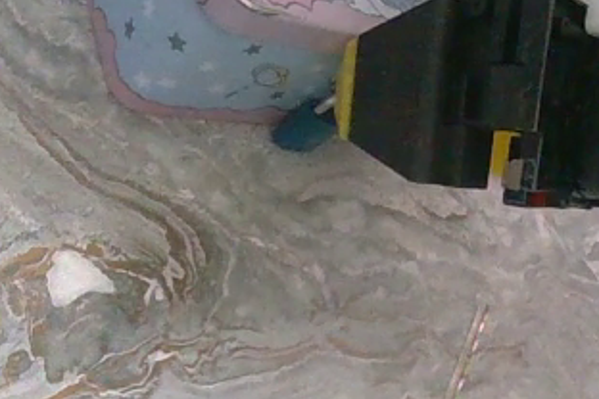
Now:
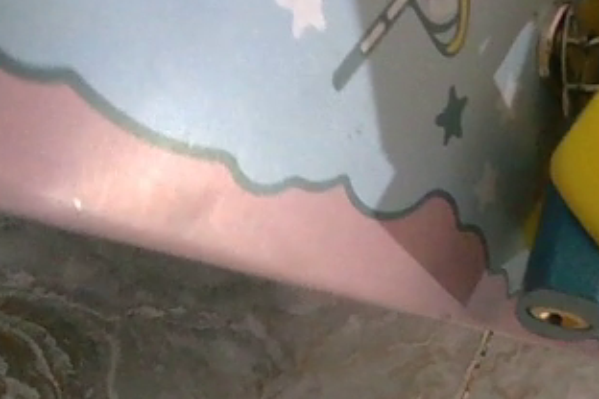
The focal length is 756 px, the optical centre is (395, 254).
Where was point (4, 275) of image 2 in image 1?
[178, 188]
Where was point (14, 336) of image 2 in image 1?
[177, 230]
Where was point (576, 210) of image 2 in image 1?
moved
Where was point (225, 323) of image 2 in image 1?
[300, 264]
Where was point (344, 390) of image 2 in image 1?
[364, 335]
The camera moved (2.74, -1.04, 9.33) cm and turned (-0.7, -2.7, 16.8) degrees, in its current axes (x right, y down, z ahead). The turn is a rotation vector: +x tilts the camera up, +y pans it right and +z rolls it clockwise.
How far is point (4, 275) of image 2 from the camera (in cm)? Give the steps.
In image 1: (178, 188)
Lens distortion: small
Without the rotation = (178, 188) rotated by (0.7, 2.7, -16.8) degrees = (204, 239)
Shift in x = 204 - 4 = 200 px
Pixels from centre = 204 - 395 = -191 px
Depth = (focal length * move right - pixels from centre * move ahead) / shift = (756 * 2.74 - (-191) * 9.33) / 200 = (2071.44 - (-1782.03)) / 200 = 3853.47 / 200 = 19.3 cm
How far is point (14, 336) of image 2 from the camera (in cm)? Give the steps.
In image 1: (177, 230)
Lens distortion: small
Without the rotation = (177, 230) rotated by (0.7, 2.7, -16.8) degrees = (216, 279)
Shift in x = 216 - 14 = 202 px
Pixels from centre = 216 - 395 = -179 px
Depth = (focal length * move right - pixels from centre * move ahead) / shift = (756 * 2.74 - (-179) * 9.33) / 202 = (2071.44 - (-1670.07)) / 202 = 3741.51 / 202 = 18.5 cm
